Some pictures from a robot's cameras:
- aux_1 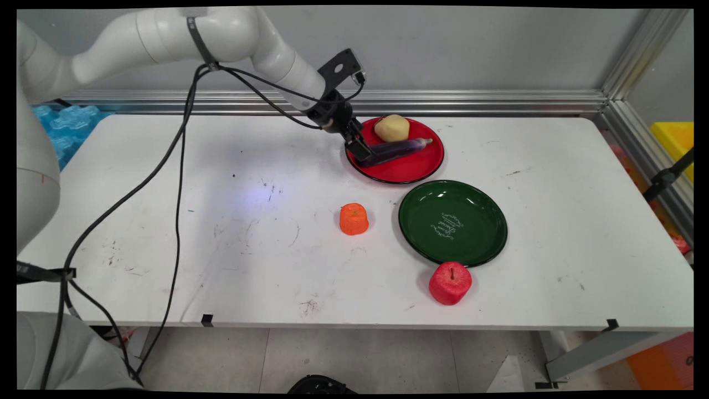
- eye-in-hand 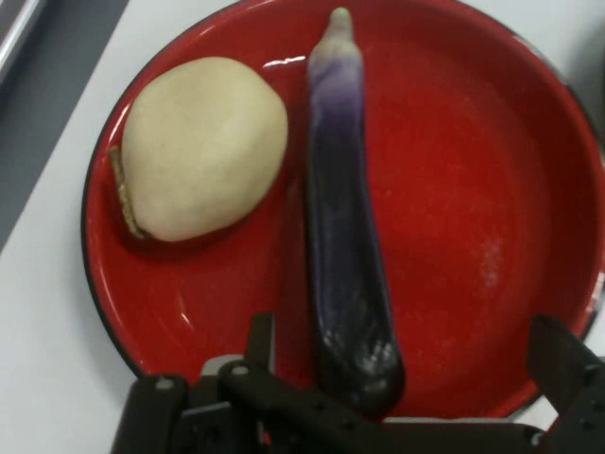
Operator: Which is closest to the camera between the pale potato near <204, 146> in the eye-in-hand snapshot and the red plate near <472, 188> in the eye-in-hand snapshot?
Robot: pale potato
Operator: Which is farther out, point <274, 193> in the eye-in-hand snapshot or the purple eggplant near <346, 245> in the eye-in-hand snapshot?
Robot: point <274, 193> in the eye-in-hand snapshot
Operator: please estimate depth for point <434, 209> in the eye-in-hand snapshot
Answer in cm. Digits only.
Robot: 29.1
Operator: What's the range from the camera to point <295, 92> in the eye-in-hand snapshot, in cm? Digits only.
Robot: 31.9
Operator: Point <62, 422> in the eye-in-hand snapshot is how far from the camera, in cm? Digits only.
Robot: 27.2
